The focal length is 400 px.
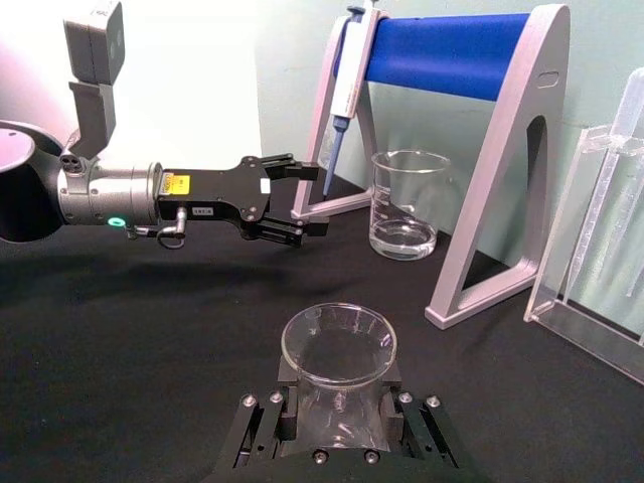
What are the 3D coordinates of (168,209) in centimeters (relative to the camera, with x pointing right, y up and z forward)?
(-13.1, 2.8, 34.2)

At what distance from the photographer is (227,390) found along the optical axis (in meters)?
0.312

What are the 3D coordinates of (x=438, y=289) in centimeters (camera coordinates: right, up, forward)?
(11.3, -4.6, 37.9)

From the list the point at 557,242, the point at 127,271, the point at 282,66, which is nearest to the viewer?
the point at 557,242

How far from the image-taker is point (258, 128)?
1032mm

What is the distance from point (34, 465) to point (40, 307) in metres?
0.195

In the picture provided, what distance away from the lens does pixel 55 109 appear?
0.845 metres

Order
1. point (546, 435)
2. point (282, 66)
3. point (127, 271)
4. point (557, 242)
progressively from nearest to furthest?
point (546, 435) < point (557, 242) < point (127, 271) < point (282, 66)

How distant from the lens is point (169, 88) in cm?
89.9

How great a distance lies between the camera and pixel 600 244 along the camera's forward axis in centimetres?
37.6

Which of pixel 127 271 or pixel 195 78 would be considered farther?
pixel 195 78

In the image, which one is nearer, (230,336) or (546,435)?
(546,435)

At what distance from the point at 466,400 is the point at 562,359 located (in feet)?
0.348

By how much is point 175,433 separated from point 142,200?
0.182 m

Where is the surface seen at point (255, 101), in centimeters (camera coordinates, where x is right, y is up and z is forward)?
(-16.2, 35.4, 99.3)

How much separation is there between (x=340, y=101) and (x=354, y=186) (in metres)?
0.262

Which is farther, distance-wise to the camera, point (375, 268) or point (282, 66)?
point (282, 66)

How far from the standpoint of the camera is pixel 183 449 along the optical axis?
26.9 centimetres

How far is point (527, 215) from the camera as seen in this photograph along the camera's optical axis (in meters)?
0.413

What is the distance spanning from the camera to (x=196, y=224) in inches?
22.55

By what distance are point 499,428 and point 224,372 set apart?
21.5 cm

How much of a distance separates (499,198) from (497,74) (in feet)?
0.594

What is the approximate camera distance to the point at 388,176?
17.70 inches
